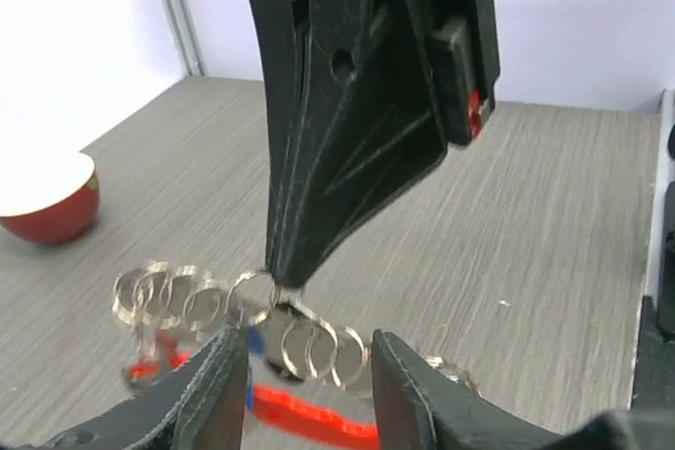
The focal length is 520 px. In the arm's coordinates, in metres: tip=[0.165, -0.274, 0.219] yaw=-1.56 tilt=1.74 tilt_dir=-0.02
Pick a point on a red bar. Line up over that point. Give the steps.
Red bar: pixel (309, 414)
Going straight down, the gripper lands: below the picture
Gap right in the picture ~ -0.013 m
Gap up in the picture ~ 0.030 m
Picture right, in the arm's axes = (cos(yaw), sin(yaw)) = (cos(-1.56), sin(-1.56)) = (0.011, -1.000)
Picture up, in the arm's axes = (-sin(yaw), cos(yaw)) = (1.000, 0.011)
Move = gap right * picture right + gap up * picture up = -0.013 * (0.011, -1.000) + 0.030 * (1.000, 0.011) = (0.030, 0.013) m
New position = tip + move = (0.165, -0.274) + (0.030, 0.013) = (0.195, -0.261) m
Distance to move = sqrt(0.030**2 + 0.013**2) = 0.033 m
Lined up before moving (within 0.02 m)? 0.033 >= 0.02, so no
